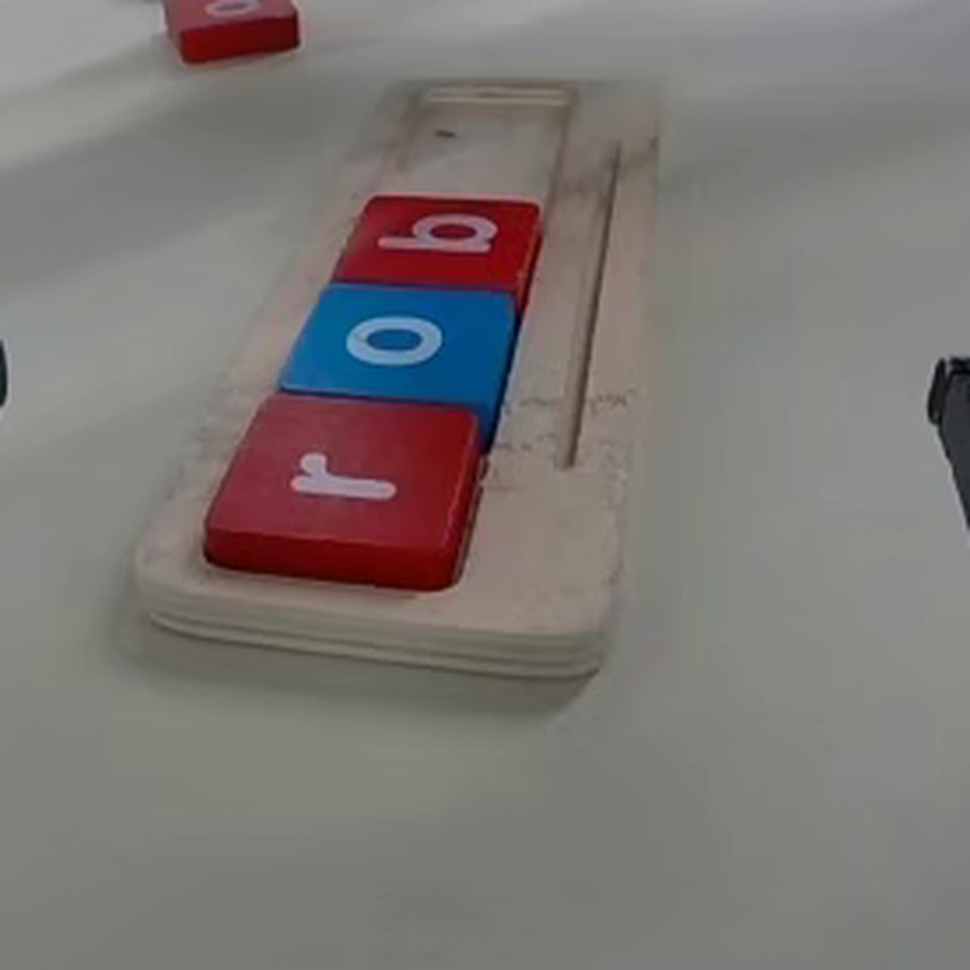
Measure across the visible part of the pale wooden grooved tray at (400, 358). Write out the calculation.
True span ≈ 5.8 cm
Opposite edges: (249, 340), (642, 389)
Apparent span = √((642 - 249)² + (389 - 340)²) = 396 px
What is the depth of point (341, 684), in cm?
15.4
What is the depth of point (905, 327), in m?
0.207
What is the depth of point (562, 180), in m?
0.245
